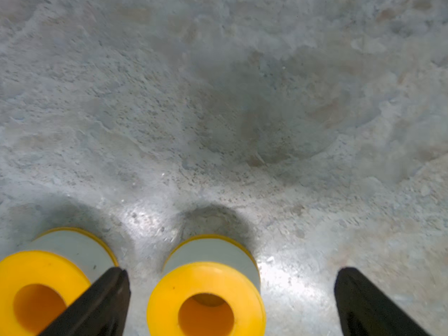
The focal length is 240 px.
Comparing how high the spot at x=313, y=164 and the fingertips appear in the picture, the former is higher.
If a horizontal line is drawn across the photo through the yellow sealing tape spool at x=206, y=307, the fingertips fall above it.
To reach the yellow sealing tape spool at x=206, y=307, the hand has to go left.
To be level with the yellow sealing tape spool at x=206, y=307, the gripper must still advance 1.8 cm.
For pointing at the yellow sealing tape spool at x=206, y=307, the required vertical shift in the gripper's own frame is down.
